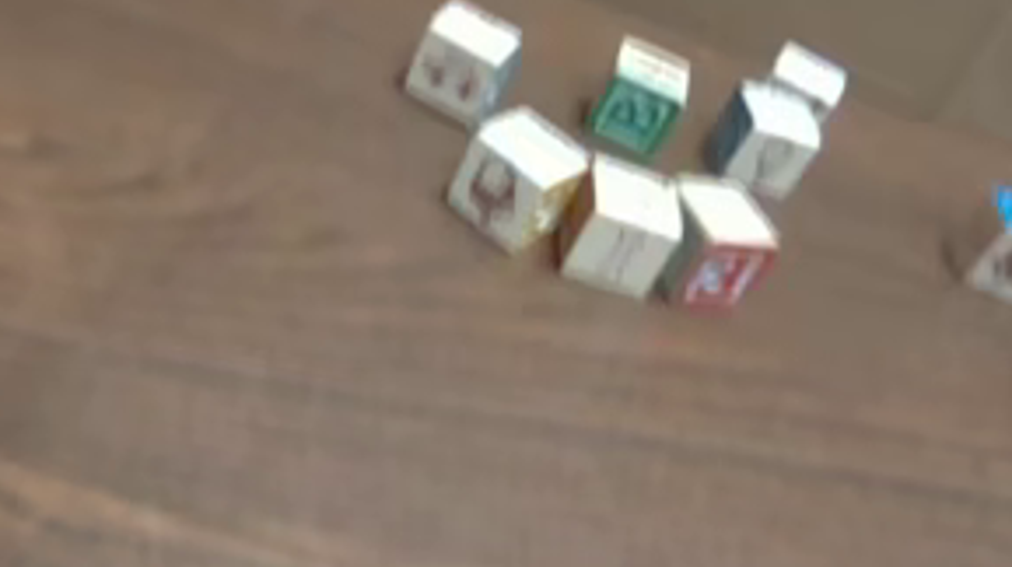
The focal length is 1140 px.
check: width of the pale cube at pixel (467, 54) < 2 cm?
=> no
Can I get the width of the cream cube at pixel (520, 169)? Report lengths in cm. Digits only.
=> 3.5
How far apart, point to point, are the cream cube at pixel (520, 169) and the green cube at pixel (639, 110)? Report lengths in cm. Digits only.
=> 10.8
How far away from the viewer does the cream cube at pixel (520, 169) sit? Report lengths in cm. Digits only.
=> 35.8
